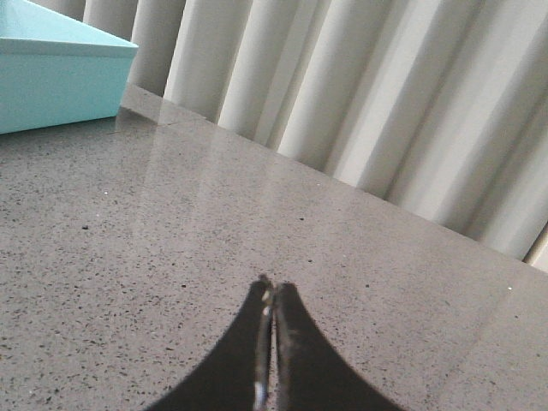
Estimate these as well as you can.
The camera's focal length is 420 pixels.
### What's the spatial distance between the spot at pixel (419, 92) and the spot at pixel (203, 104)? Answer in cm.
37.1

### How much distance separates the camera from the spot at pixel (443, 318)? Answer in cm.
39.4

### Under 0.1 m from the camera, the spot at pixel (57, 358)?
no

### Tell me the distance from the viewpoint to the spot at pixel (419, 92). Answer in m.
0.620

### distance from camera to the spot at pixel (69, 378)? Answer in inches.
8.6

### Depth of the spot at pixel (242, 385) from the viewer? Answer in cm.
6.7

